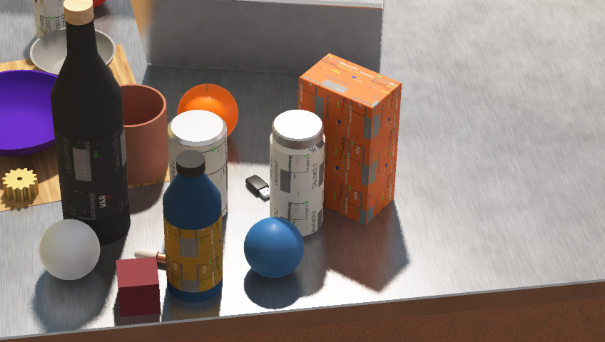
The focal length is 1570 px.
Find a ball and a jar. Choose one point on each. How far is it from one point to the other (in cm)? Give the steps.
Ball: at (69, 249), depth ≈ 168.8 cm
Jar: at (297, 169), depth ≈ 172.4 cm
Offset across the image ≈ 26.0 cm
Depth offset = 172.4 − 168.8 = 3.6 cm
Distance = √(offset across the image² + depth offset²) = √(26.0² + 3.6²) = 26.2 cm
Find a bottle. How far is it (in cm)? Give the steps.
Position in the image: (192, 231)
Edges: (164, 227), (221, 224)
Apparent size = √((221 − 164)² + (227 − 224)²) = 57 px
Real size ≈ 6.0 cm
Distance = focal length × real size / apparent size = 1570 × 6.0 / 57 = 165.3 cm
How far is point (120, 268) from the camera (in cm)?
168.3
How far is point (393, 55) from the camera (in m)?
2.079
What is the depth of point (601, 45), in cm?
210.5
